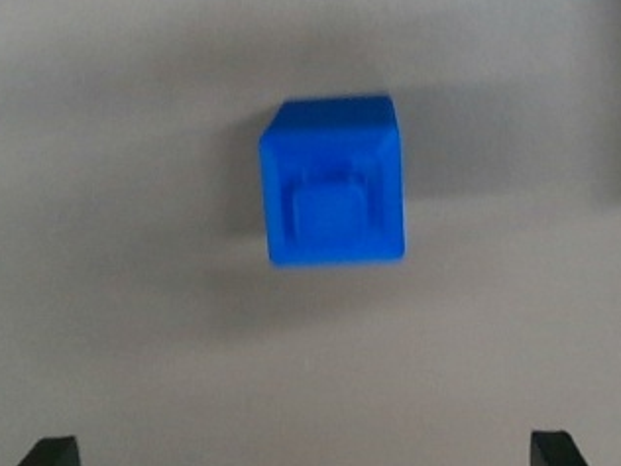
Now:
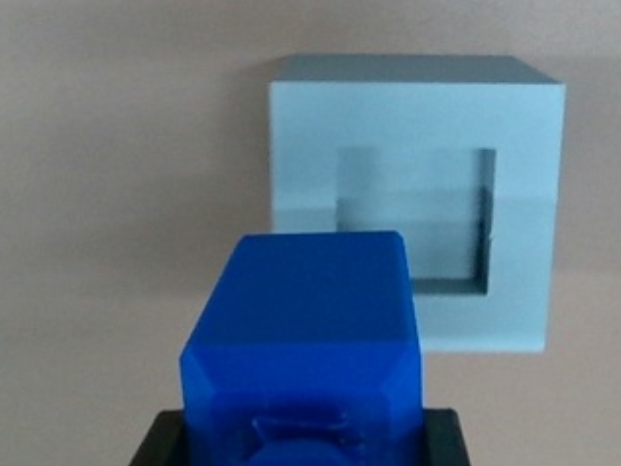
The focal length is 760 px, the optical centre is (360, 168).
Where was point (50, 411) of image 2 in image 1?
[427, 378]
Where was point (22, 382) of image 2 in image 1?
[397, 350]
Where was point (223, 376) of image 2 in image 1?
moved
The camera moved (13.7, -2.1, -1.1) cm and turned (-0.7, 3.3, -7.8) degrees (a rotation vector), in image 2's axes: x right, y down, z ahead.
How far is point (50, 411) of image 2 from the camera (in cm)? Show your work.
Same point in image 1: (427, 378)
Lens distortion: small
Without the rotation = (427, 378) rotated by (0.7, -3.3, 7.8) degrees = (355, 372)
Disparity in x = 355 - 50 = 305 px
Pixels from centre = 355 - 360 = -5 px
Depth = (focal length · move right - pixels from centre · move ahead) / disparity = (760 · 13.7 - (-5) · (-1.1)) / 305 = (10412 - 5.5) / 305 = 10406.5 / 305 = 34.1 cm
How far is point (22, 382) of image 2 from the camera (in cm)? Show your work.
Same point in image 1: (397, 350)
Lens distortion: small
Without the rotation = (397, 350) rotated by (0.7, -3.3, 7.8) degrees = (329, 341)
Disparity in x = 329 - 22 = 307 px
Pixels from centre = 329 - 360 = -31 px
Depth = (focal length · move right - pixels from centre · move ahead) / disparity = (760 · 13.7 - (-31) · (-1.1)) / 307 = (10412 - 34.1) / 307 = 10377.9 / 307 = 33.8 cm
